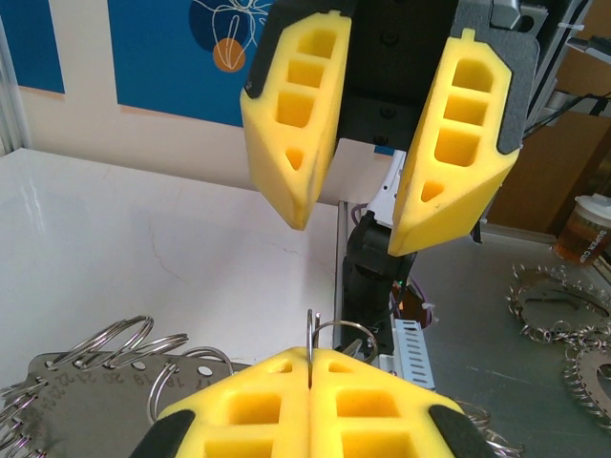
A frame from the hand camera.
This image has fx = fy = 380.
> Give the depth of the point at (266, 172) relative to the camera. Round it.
4 inches
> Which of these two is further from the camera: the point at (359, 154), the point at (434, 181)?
The point at (359, 154)
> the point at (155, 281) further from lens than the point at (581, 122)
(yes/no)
No
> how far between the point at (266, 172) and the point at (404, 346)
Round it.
18 inches
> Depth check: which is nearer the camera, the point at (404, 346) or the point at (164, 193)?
The point at (404, 346)
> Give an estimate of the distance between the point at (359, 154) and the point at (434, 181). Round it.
28 inches
